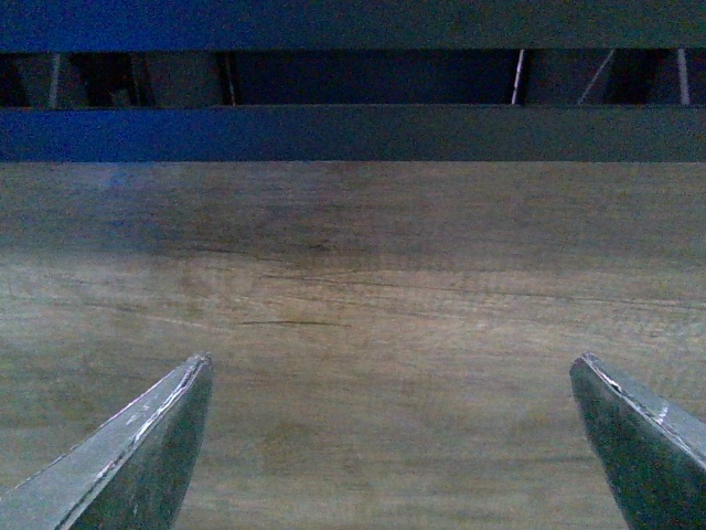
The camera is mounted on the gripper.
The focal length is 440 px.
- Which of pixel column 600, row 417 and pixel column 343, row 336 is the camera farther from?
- Pixel column 343, row 336 is deeper.
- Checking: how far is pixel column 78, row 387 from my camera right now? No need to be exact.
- Pixel column 78, row 387 sits about 0.34 m away.
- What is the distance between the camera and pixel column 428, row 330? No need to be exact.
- 0.30 m.
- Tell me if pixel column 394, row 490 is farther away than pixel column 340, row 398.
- Yes.
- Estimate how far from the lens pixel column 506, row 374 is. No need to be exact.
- Around 0.31 m.
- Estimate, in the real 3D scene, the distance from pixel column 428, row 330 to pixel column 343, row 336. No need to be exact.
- Around 0.06 m, point to point.
